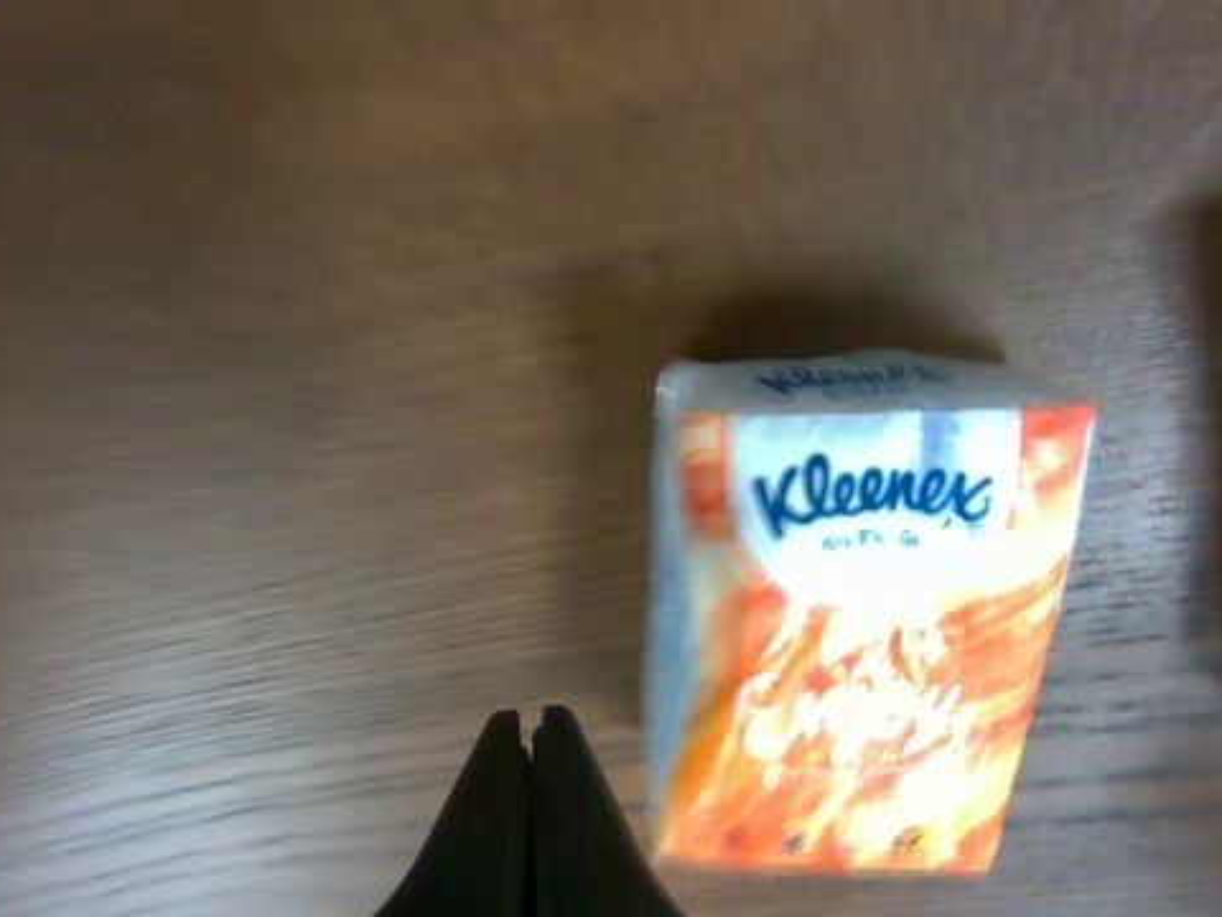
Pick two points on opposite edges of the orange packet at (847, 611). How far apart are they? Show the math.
True size ≈ 5.6 cm
Endpoints: (652, 604), (1054, 619)
Size in pixels = √((1054 - 652)² + (619 - 604)²) = 402 px
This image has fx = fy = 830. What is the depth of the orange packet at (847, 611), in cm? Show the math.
Depth = focal length × true size / size in pixels = 830 × 5.6 / 402 = 11.6 cm
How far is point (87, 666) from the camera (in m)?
0.176
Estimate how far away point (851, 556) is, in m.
0.111
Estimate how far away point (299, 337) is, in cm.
14.6
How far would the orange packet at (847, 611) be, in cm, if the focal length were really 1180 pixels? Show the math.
Depth = focal length × true size / size in pixels = 1180 × 5.6 / 402 = 16.4 cm
